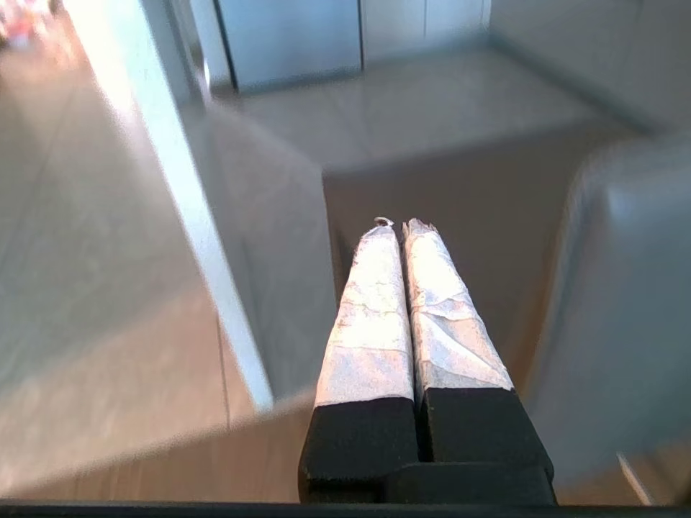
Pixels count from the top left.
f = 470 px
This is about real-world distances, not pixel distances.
Measure how far the spot at x=467, y=193 and the spot at x=664, y=384 are from each other. Tell me briefly.
Straight line: 30.5 centimeters.
is the spot at x=467, y=193 closer than 23 centimeters to the camera
(yes/no)
no
From this vantage point, how far off is the spot at x=615, y=102? Tell me briefly.
Roughly 169.9 centimeters from the viewpoint.
Depth of the spot at x=21, y=155 from the viewer? Answer in a sentence.
The depth is 189.9 centimeters.
